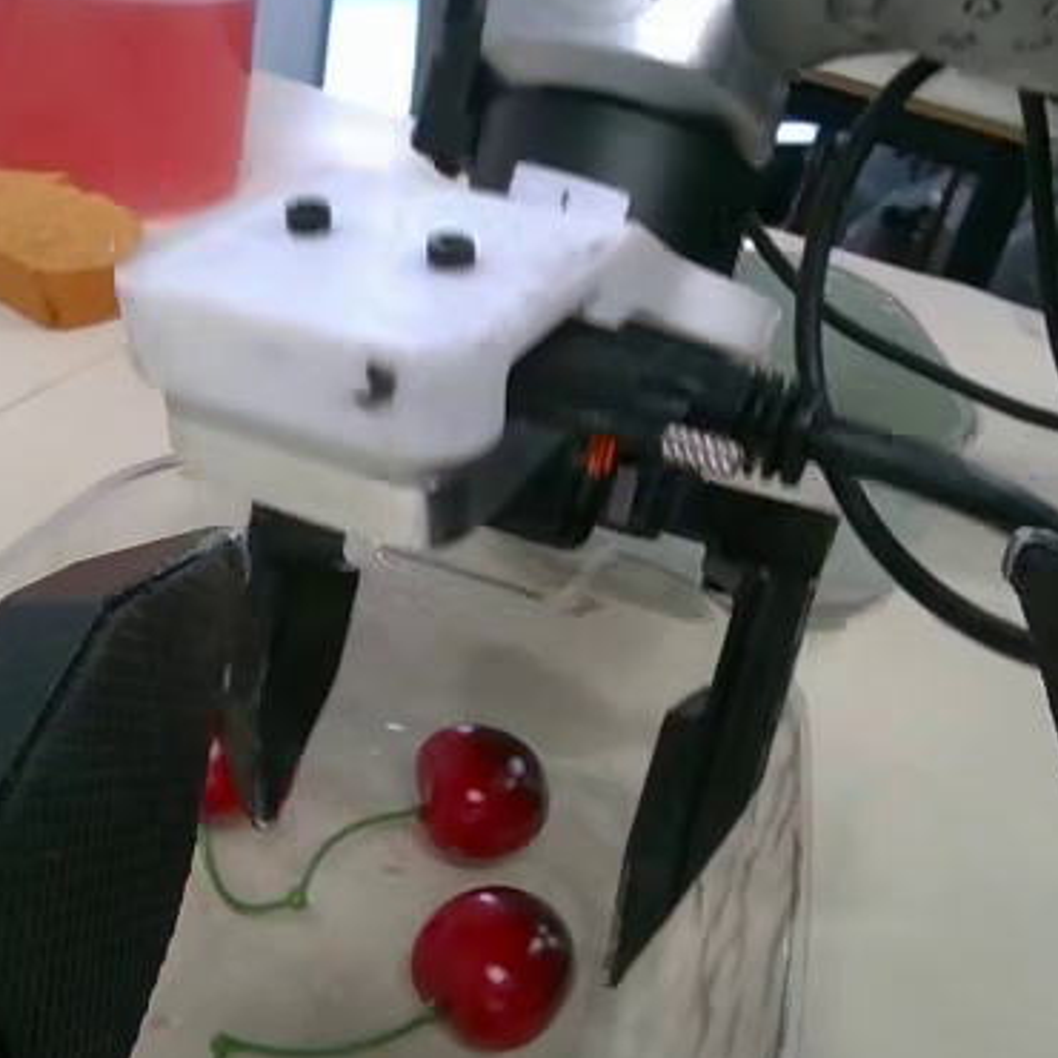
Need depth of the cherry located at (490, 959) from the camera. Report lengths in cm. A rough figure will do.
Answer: 22 cm
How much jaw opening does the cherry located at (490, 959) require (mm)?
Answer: 30 mm
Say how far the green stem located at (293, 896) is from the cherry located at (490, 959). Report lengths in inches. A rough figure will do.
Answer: 2 in
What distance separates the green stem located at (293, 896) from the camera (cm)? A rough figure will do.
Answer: 24 cm
